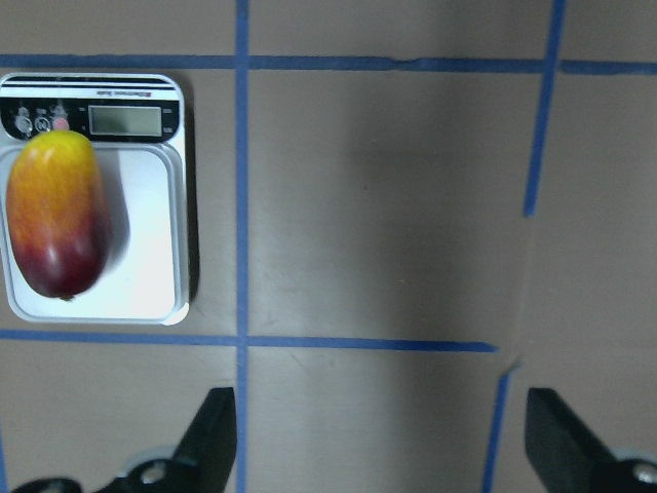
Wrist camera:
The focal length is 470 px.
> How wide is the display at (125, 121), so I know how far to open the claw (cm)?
Best guess: 2.3 cm.
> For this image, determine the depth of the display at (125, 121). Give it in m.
Its depth is about 0.376 m.
